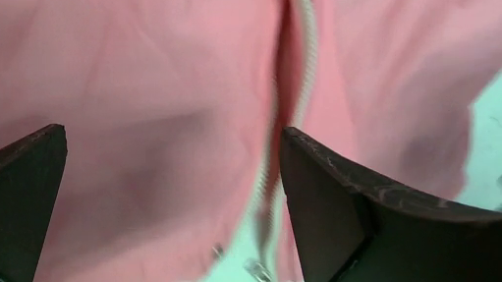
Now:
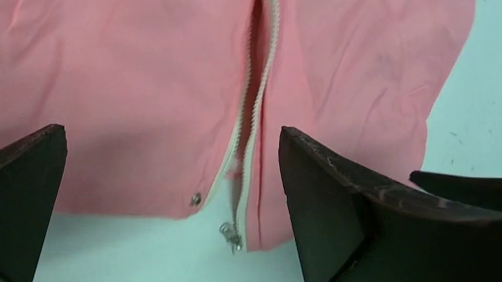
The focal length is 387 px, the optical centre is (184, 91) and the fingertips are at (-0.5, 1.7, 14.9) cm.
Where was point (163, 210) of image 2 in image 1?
[180, 276]
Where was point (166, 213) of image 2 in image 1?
[184, 278]
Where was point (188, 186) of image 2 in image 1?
[207, 243]
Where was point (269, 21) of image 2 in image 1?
[301, 42]
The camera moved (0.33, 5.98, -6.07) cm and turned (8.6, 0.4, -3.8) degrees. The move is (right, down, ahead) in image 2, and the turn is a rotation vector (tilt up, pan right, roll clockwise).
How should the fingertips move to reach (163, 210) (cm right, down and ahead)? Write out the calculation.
Match in image 1: (180, 276)
Lens distortion: small
Corrected for the turn = (180, 276) rotated by (-8.6, -0.4, 3.8) degrees = (161, 353)
Parallax in y = 353 - 210 = 143 px
Pixels from centre = 353 - 91 = 262 px
Depth = (focal length × move down - pixels from centre × move ahead) / parallax = (387 × 5.98 - 262 × (-6.07)) / 143 = (2314.26 - (-1590.34)) / 143 = 3904.6 / 143 = 27.3 cm
Right of the camera = (x - centre x) × depth / focal length = (163 - 184) × 27.3 / 387 = -1.5 cm
Down from the camera = (y - centre y) × depth / focal length = (210 - 91) × 27.3 / 387 = 8.4 cm
From the fingertips = (right, down, depth) - fingertips = (-1.5, 8.4, 27.3) - (-0.5, 1.7, 14.9) = (-1.0, 6.7, 12.4) cm
Between the fingers? no
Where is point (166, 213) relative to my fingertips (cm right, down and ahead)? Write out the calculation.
Match in image 1: (184, 278)
Lens distortion: small
Corrected for the turn = (184, 278) rotated by (-8.6, -0.4, 3.8) degrees = (166, 355)
Parallax in y = 355 - 213 = 142 px
Pixels from centre = 355 - 91 = 264 px
Depth = (focal length × move down - pixels from centre × move ahead) / parallax = (387 × 5.98 - 264 × (-6.07)) / 142 = (2314.26 - (-1602.48)) / 142 = 3916.74 / 142 = 27.6 cm
Right of the camera = (x - centre x) × depth / focal length = (166 - 184) × 27.6 / 387 = -1.3 cm
Down from the camera = (y - centre y) × depth / focal length = (213 - 91) × 27.6 / 387 = 8.7 cm
From the fingertips = (right, down, depth) - fingertips = (-1.3, 8.7, 27.6) - (-0.5, 1.7, 14.9) = (-0.8, 7.0, 12.7) cm
Between the fingers? no
